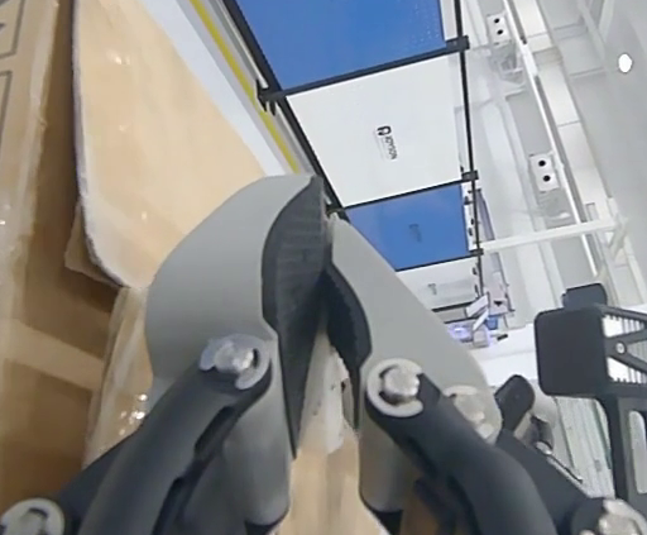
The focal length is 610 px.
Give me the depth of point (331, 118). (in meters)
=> 3.50 meters
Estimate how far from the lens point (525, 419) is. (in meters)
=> 0.36 meters
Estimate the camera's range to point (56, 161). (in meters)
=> 0.14 meters
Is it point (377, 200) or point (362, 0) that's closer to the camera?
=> Point (362, 0)
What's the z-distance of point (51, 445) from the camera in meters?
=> 0.13 meters
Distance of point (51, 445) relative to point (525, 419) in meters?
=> 0.29 meters
